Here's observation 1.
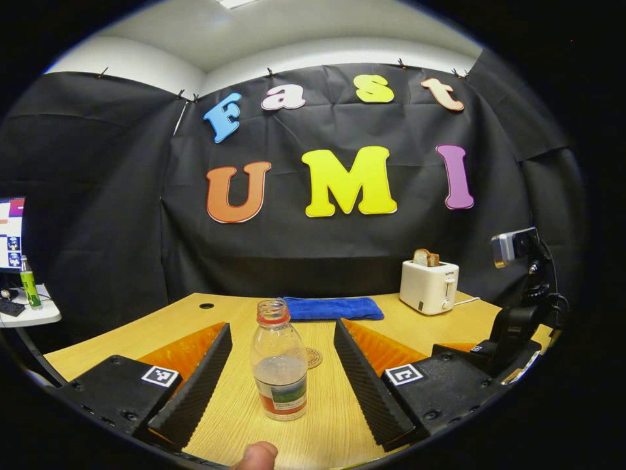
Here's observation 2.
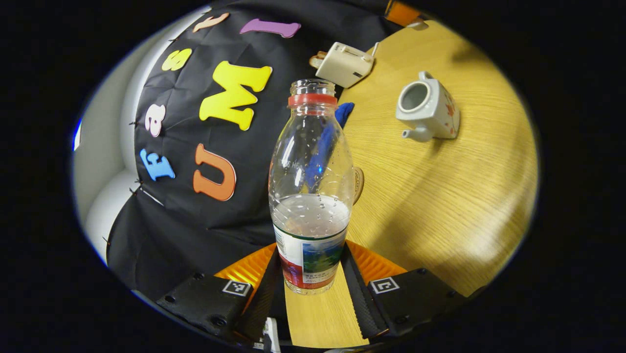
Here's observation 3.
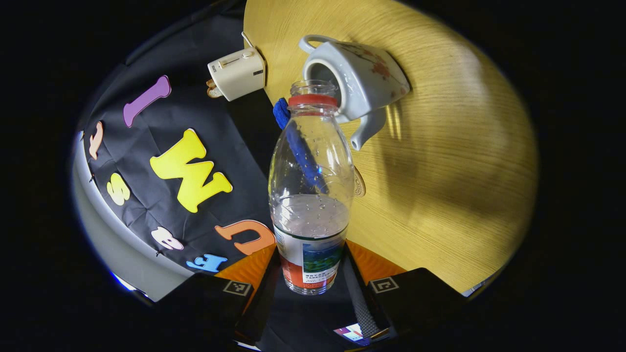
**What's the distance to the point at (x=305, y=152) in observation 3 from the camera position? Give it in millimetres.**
85

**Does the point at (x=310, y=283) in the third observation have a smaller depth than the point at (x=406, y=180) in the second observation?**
yes

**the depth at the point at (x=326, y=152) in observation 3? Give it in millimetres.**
87

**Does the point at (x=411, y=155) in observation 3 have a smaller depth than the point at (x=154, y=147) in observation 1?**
yes

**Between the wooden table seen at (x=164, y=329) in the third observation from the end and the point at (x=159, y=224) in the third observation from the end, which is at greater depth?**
point at (x=159, y=224) in the third observation from the end

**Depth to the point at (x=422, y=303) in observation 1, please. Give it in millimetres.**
500

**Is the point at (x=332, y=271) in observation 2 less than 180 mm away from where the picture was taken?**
yes

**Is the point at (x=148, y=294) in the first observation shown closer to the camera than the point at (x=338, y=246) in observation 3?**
no

